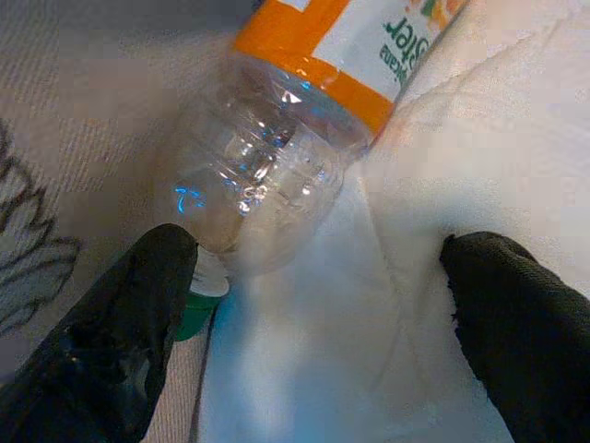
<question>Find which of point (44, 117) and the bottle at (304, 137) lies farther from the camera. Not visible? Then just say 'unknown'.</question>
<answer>the bottle at (304, 137)</answer>
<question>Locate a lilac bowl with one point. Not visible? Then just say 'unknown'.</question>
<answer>unknown</answer>
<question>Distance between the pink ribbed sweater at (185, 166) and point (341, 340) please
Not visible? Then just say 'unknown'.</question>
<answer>unknown</answer>
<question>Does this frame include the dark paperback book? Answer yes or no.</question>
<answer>no</answer>
